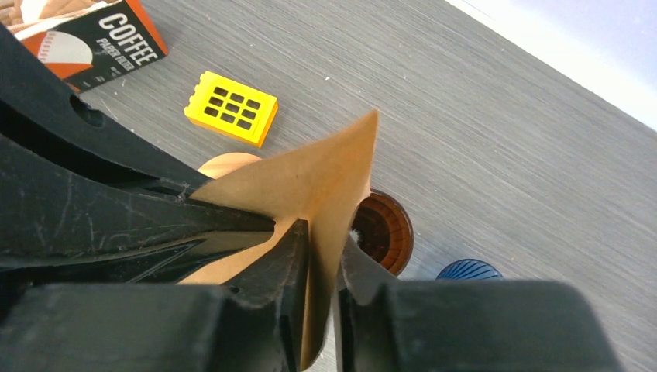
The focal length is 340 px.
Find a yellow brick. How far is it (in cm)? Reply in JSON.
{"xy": [231, 108], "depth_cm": 41.8}
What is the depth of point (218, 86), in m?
0.419
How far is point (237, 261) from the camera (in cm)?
16.2
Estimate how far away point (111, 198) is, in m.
0.077
